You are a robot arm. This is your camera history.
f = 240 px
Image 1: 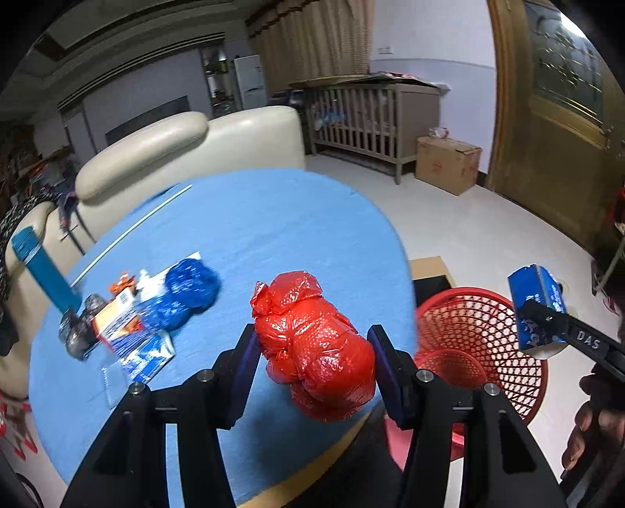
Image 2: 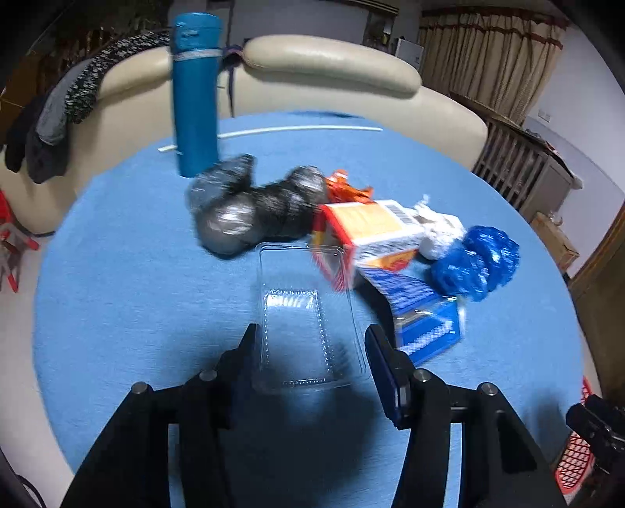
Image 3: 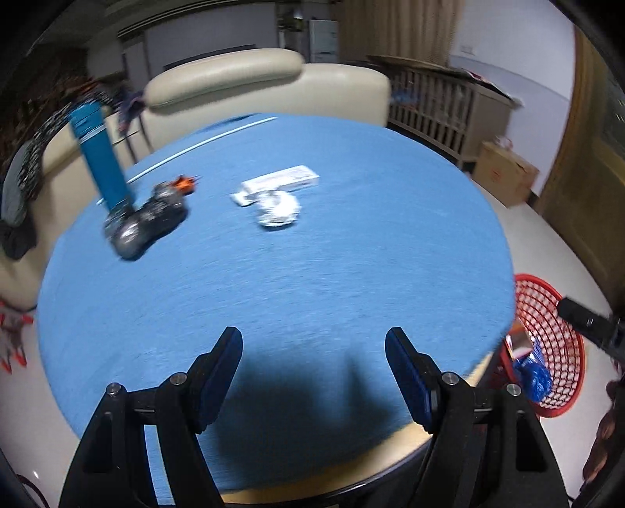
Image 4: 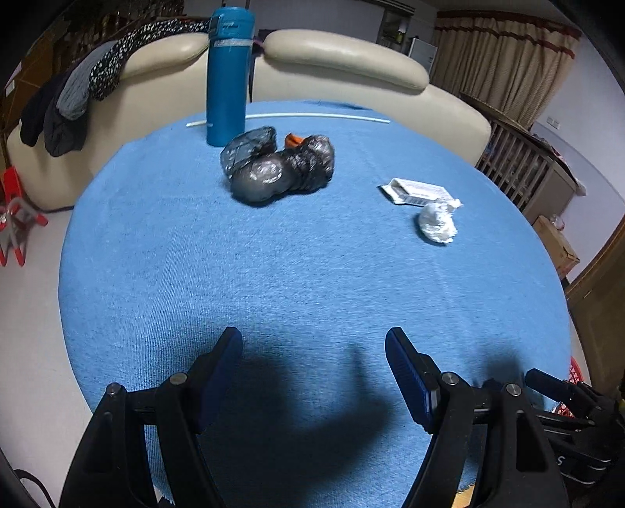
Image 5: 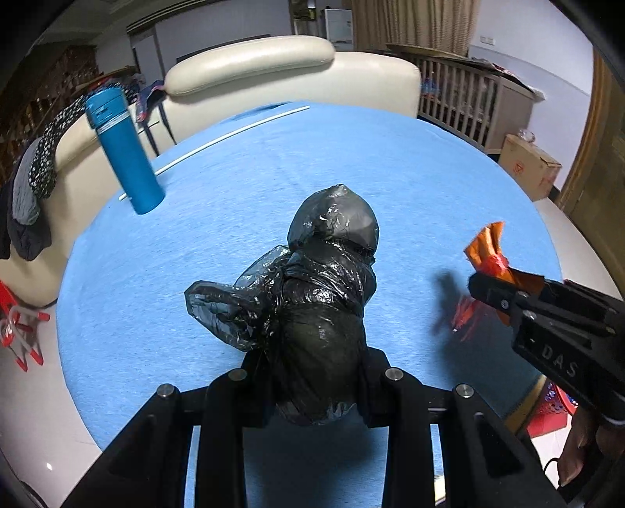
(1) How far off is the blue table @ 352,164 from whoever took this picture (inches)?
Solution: 12 inches
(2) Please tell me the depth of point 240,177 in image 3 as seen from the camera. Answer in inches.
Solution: 16 inches
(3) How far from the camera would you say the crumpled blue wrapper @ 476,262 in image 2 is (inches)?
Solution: 7 inches
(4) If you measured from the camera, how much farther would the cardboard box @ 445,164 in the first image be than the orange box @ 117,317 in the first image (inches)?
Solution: 51 inches
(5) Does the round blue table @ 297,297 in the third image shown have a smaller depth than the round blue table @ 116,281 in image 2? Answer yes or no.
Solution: No
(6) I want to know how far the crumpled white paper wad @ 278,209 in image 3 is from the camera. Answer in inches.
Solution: 11 inches
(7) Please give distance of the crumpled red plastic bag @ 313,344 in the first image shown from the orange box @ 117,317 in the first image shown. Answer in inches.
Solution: 12 inches
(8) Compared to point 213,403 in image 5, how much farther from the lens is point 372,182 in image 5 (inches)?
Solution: 9 inches
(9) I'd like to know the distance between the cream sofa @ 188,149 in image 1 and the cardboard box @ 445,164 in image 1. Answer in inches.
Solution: 69 inches
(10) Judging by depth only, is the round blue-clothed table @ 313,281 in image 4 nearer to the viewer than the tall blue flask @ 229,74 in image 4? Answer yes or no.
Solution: Yes
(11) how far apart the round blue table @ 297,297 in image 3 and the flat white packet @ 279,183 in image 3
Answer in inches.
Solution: 8 inches
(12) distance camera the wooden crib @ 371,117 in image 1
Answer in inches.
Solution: 64 inches
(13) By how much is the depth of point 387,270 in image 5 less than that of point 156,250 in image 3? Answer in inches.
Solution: 4 inches
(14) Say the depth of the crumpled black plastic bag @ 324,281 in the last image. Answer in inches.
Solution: 4 inches
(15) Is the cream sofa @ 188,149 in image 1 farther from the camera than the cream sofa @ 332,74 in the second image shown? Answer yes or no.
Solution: Yes
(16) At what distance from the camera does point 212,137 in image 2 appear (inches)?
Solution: 10 inches
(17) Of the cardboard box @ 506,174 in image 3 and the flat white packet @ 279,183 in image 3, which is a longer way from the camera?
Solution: The cardboard box
